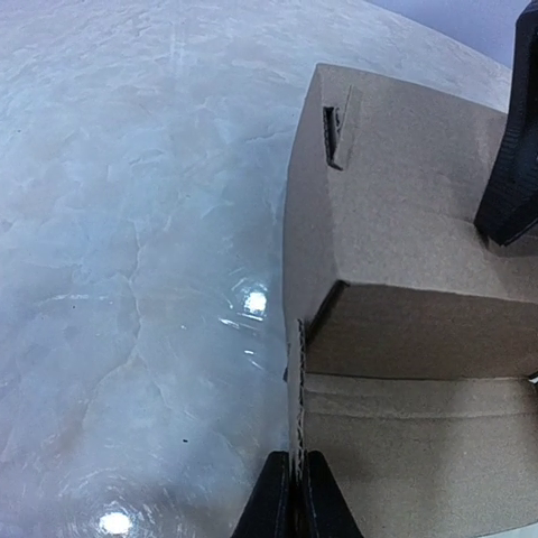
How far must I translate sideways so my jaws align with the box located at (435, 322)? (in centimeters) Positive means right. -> 3.6
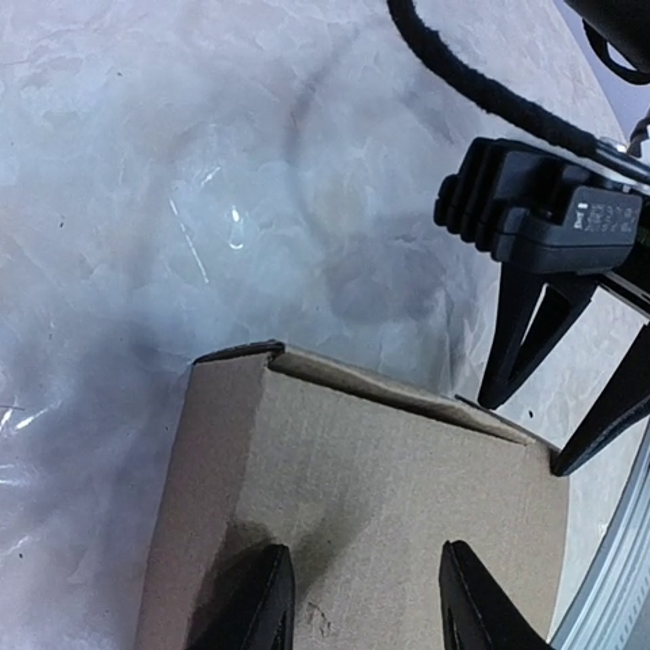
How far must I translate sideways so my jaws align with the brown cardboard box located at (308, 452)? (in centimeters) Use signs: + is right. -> -1.2
